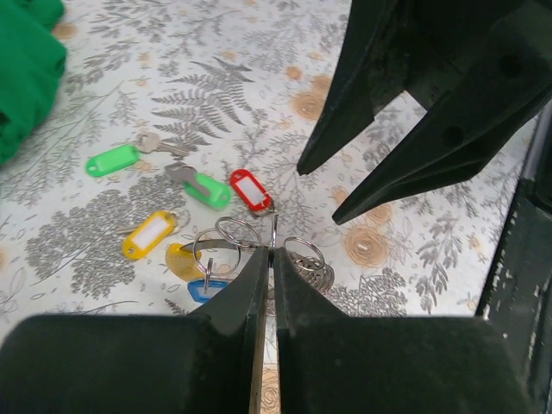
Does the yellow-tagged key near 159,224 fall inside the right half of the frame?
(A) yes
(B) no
(B) no
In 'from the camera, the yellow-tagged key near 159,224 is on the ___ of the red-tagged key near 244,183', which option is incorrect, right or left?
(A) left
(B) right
(B) right
